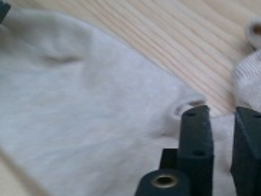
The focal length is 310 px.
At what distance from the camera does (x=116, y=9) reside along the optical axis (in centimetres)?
21.6

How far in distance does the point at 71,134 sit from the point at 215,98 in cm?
7.6

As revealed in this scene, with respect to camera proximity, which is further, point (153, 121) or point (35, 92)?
point (35, 92)

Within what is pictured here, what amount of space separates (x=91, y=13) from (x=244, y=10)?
0.102 metres

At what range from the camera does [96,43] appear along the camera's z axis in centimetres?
17.9

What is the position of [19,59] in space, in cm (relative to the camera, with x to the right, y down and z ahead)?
(-5.7, -2.0, 18.3)

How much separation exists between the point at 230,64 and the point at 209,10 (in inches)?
1.98

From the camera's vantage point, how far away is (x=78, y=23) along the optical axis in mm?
184

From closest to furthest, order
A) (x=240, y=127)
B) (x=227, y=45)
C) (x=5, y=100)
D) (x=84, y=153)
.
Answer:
(x=240, y=127)
(x=84, y=153)
(x=5, y=100)
(x=227, y=45)

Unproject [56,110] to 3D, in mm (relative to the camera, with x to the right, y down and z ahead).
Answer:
(-34, 6, 161)

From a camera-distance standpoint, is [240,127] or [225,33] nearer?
[240,127]

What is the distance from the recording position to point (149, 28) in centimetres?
20.3

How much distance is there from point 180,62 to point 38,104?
8.0cm

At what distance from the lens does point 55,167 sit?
14.2 centimetres

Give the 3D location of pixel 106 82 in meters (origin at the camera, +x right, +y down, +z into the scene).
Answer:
(-0.012, -0.007, 0.168)

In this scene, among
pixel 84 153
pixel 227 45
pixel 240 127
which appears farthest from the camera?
pixel 227 45

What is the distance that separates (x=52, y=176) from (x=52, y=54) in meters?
0.071

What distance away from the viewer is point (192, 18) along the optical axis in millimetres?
207

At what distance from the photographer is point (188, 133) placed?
8.6 cm

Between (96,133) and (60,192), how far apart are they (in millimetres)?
29

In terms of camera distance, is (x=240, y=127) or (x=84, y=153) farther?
(x=84, y=153)

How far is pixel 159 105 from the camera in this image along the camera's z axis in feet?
0.509

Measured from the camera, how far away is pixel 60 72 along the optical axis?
0.581ft
